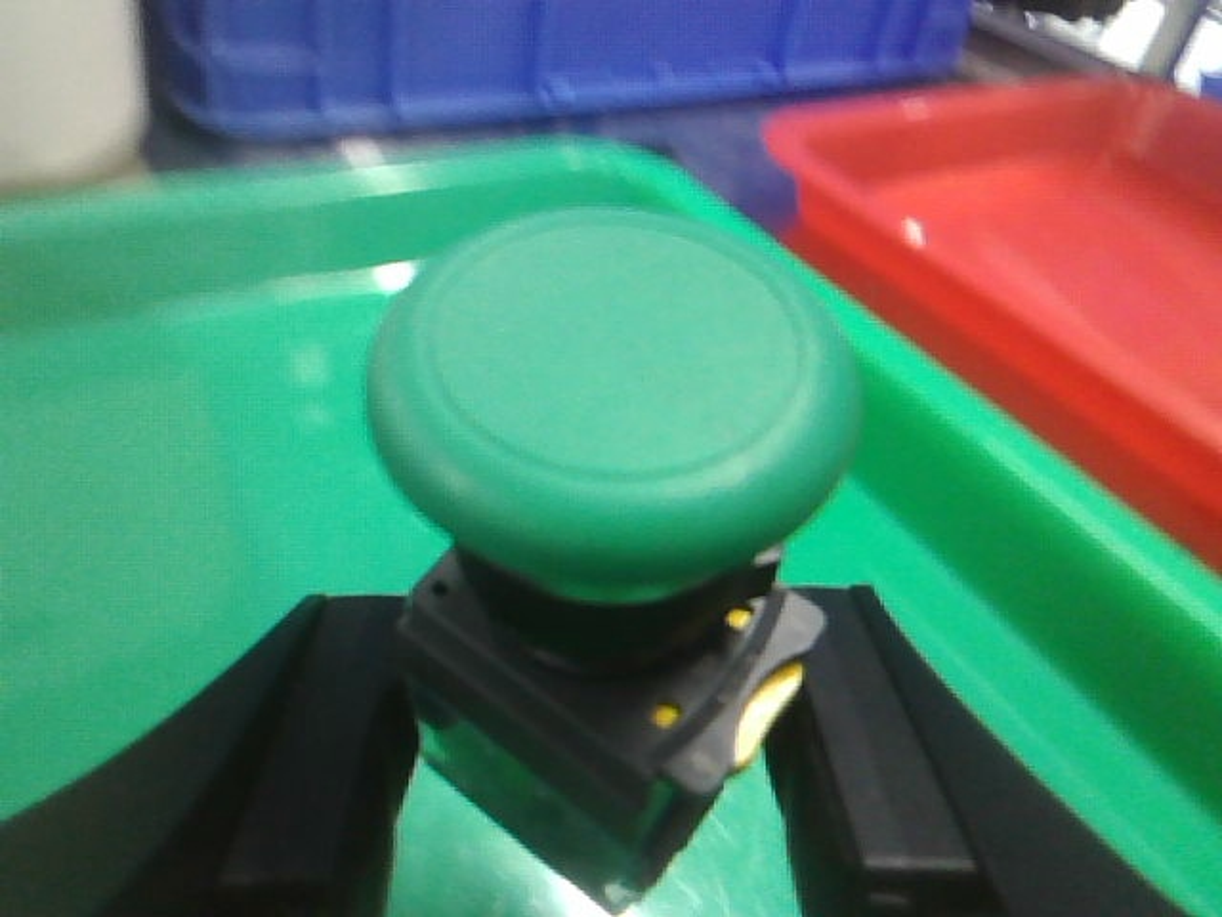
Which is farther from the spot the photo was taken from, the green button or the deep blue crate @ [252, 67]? The deep blue crate is more distant.
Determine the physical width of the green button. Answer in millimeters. 39 mm, roughly.
